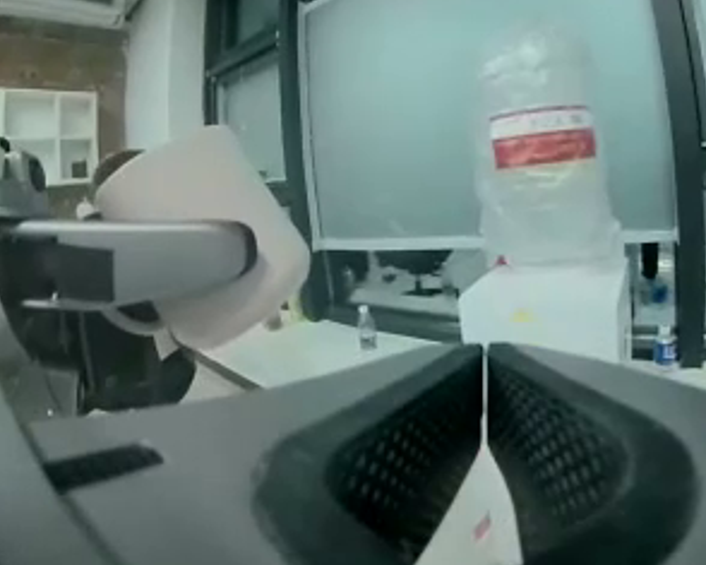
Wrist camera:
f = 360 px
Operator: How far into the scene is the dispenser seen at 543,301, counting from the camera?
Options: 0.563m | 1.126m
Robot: 0.563m
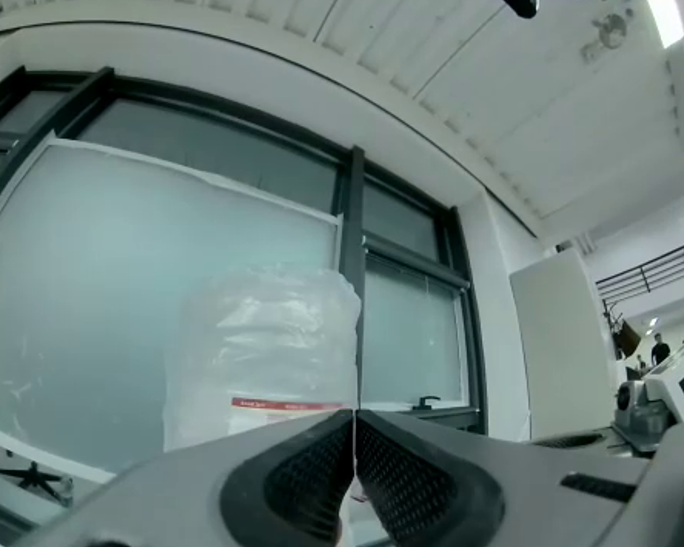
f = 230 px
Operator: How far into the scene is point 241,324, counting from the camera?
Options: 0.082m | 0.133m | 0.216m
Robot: 0.216m
